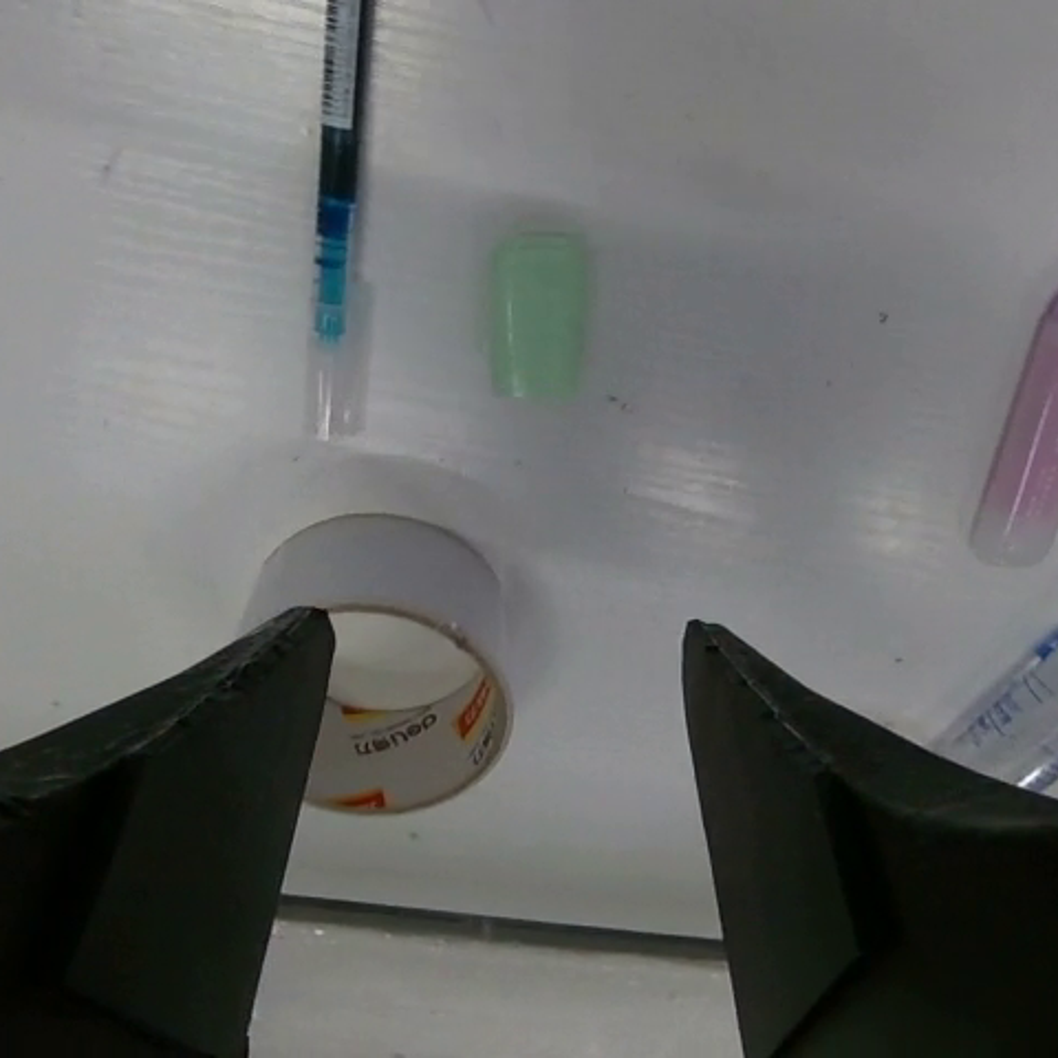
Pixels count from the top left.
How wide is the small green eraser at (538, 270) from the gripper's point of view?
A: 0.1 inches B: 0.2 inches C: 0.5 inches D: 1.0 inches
D
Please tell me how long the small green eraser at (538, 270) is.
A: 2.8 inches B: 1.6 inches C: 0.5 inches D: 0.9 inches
B
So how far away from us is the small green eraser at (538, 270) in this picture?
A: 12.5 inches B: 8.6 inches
B
